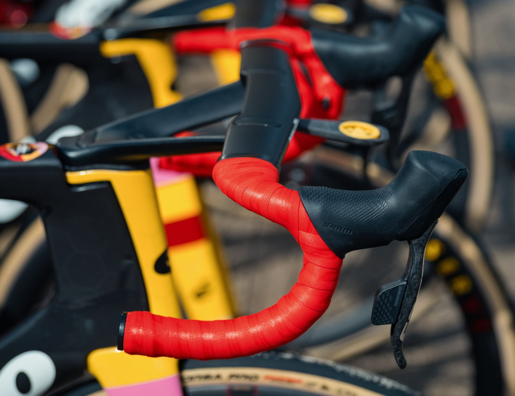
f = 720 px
Say the depth of the brake lever at (401, 296). [inches] No need to be exact. Use a full sentence.

The picture puts the brake lever at (401, 296) at a depth of 21 inches.

Checking: how far is the spot at pixel (121, 272) from my camera right now (inches)? No need to be exact. Use a full sentence.

The distance from the camera to the spot at pixel (121, 272) is 27 inches.

Tell me the distance from the camera to the spot at pixel (337, 52). [inches] No need to be exact. Use a full sentence.

Along the camera's viewing axis, the spot at pixel (337, 52) is 30 inches out.

What's the range from the camera to the spot at pixel (129, 211) (inches)? No need to be exact. Use a full sentence.

From the look of it, the spot at pixel (129, 211) is 26 inches from the camera.

